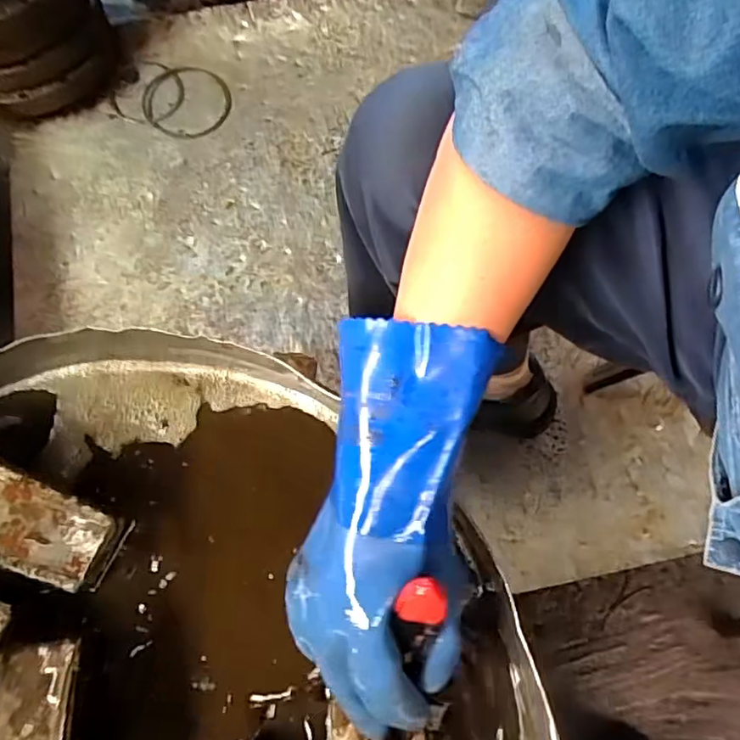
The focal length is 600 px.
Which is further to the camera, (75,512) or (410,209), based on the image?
(75,512)

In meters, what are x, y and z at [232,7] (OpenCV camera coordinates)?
(-0.206, -0.543, 0.903)

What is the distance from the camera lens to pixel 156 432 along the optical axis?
472 millimetres

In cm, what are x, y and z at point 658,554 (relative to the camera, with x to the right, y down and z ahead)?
(33.7, 21.5, 70.3)

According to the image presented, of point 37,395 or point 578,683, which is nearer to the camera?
point 37,395

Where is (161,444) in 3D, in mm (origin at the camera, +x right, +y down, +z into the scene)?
(-162, 58, 468)

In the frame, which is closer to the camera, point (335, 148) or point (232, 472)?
point (232, 472)

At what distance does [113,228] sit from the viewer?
2.806 feet

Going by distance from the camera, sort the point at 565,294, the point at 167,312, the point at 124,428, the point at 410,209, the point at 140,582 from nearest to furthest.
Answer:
1. the point at 410,209
2. the point at 565,294
3. the point at 140,582
4. the point at 124,428
5. the point at 167,312

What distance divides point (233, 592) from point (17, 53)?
82.3cm

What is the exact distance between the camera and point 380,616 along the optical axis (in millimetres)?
302

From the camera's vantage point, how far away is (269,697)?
412 millimetres

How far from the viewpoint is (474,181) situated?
0.29 metres

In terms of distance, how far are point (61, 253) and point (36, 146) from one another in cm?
19.3

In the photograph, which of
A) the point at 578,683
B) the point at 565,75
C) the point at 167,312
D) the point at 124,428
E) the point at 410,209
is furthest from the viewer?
the point at 167,312

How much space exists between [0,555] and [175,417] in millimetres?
146

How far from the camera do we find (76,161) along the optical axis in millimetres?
892

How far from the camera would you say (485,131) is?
278 mm

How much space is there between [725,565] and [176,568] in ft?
1.23

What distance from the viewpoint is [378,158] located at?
0.34m

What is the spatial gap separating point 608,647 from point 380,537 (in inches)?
20.48

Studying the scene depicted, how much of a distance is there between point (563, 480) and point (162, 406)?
19.22 inches

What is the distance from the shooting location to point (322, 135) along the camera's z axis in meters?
0.89
